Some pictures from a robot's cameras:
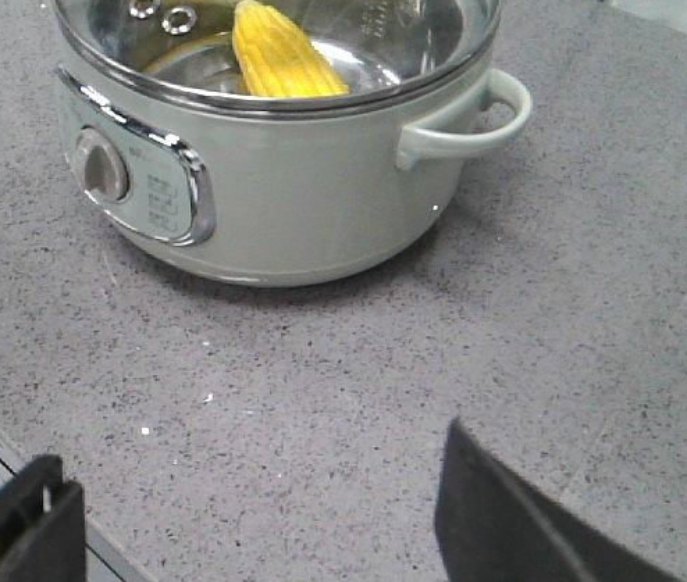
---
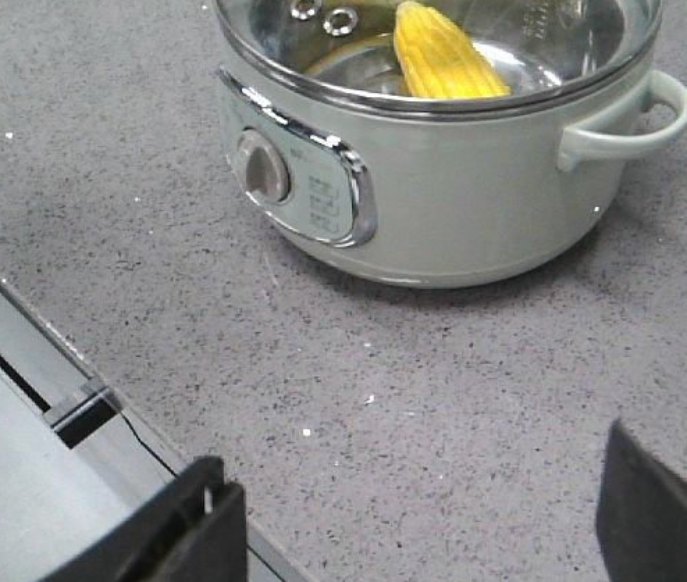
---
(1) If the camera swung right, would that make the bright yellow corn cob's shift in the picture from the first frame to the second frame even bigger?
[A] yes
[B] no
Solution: B
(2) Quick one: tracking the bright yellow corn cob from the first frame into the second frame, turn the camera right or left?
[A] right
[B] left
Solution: A
